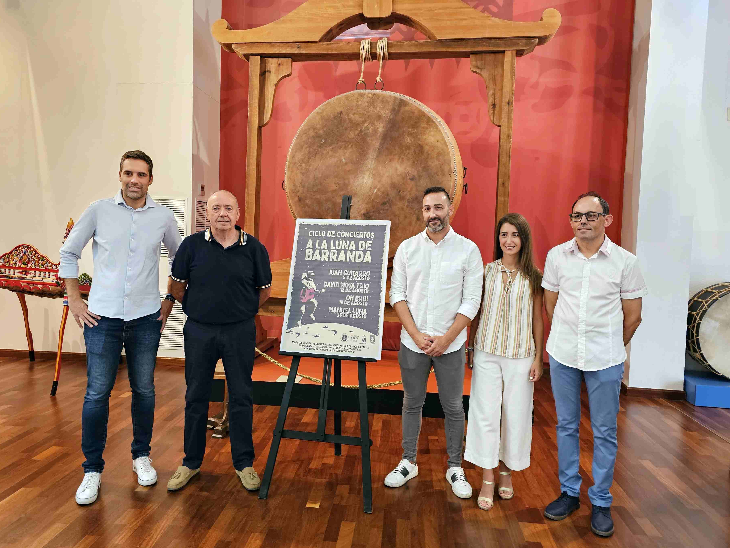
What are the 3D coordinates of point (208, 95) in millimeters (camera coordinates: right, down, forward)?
(-1414, -1616, 4792)

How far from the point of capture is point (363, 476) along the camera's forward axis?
2303mm

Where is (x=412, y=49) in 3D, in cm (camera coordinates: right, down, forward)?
(29, -136, 320)

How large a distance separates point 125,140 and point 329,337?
3251mm

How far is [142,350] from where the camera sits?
2.41 meters

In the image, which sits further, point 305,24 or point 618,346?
point 305,24

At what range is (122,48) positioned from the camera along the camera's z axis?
4.57 meters

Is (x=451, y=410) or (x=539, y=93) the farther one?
(x=539, y=93)

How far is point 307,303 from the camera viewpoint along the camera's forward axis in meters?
2.50

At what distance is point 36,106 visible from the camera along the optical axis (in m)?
4.65

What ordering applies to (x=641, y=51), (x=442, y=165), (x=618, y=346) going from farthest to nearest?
1. (x=641, y=51)
2. (x=442, y=165)
3. (x=618, y=346)

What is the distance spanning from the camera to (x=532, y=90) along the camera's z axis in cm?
460

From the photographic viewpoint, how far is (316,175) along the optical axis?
3244 millimetres

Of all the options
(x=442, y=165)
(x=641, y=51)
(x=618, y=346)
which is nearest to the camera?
(x=618, y=346)

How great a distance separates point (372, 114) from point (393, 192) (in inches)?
19.7

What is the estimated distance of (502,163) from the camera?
313cm

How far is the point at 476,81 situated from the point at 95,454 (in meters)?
4.04

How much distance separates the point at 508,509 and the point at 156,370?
327cm

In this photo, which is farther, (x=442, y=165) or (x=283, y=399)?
(x=442, y=165)

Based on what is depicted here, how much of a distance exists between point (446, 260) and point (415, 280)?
6.9 inches

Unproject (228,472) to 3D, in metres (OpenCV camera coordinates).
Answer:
(-0.68, 0.99, 2.65)

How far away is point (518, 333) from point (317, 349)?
901 mm

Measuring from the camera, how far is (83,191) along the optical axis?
4.66 meters
